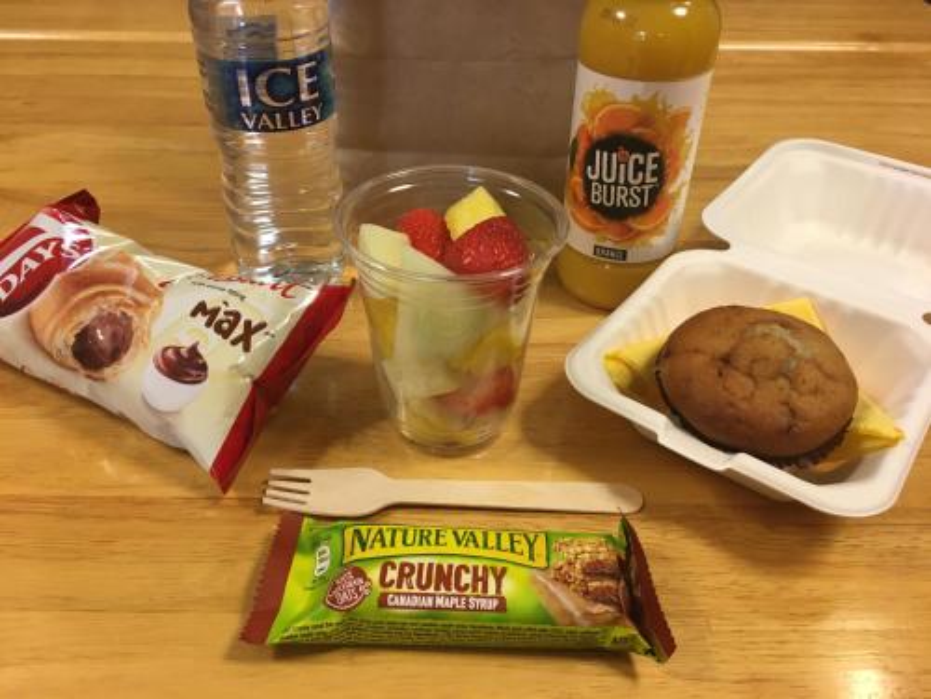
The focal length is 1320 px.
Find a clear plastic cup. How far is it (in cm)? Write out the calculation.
Position in the image: (447, 312)
Edge pixels: (447, 453), (451, 166)
Size in pixels = √((451 − 447)² + (453 − 166)²) = 287 px
Real size ≈ 12.2 cm
Depth = focal length × real size ÷ size in pixels = 1320 × 12.2 ÷ 287 = 56.1 cm
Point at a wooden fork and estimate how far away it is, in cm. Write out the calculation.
Position in the image: (434, 494)
Edge pixels: (267, 487), (639, 498)
Size in pixels = √((639 − 267)² + (498 − 487)²) = 372 px
Real size ≈ 15.8 cm
Depth = focal length × real size ÷ size in pixels = 1320 × 15.8 ÷ 372 = 56.1 cm
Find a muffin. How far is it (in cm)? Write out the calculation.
Position in the image: (758, 384)
Edge pixels: (661, 351), (851, 416)
Size in pixels = √((851 − 661)² + (416 − 351)²) = 201 px
Real size ≈ 8.5 cm
Depth = focal length × real size ÷ size in pixels = 1320 × 8.5 ÷ 201 = 55.8 cm
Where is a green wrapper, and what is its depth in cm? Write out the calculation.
Position in the image: (458, 589)
Edge pixels: (261, 582), (656, 597)
Size in pixels = √((656 − 261)² + (597 − 582)²) = 395 px
Real size ≈ 15.0 cm
Depth = focal length × real size ÷ size in pixels = 1320 × 15.0 ÷ 395 = 50.1 cm
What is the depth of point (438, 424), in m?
0.579
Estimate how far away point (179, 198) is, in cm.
75.3
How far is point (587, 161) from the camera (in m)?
0.617
